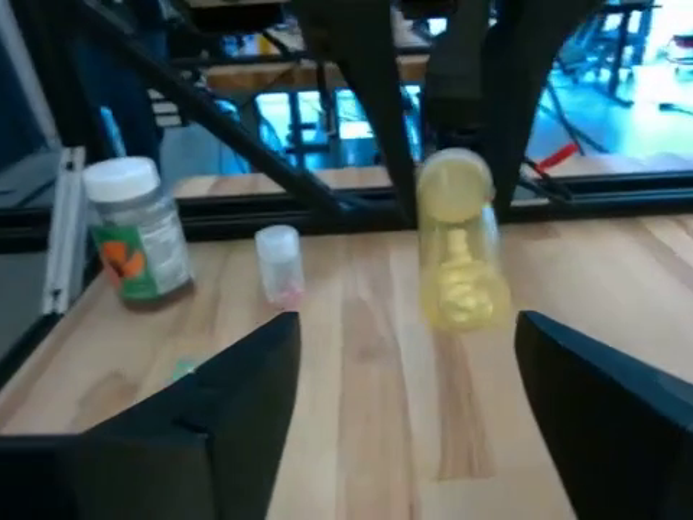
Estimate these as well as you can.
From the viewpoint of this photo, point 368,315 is thirty-seven centimetres away.
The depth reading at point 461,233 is fourteen centimetres.
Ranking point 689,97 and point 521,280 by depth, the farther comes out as point 689,97.
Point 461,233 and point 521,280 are twenty-eight centimetres apart.
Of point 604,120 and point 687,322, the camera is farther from point 604,120.
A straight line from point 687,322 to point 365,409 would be twenty-five centimetres long.
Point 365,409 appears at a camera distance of twenty-nine centimetres.
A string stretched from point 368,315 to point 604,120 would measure three hundred sixty-three centimetres.
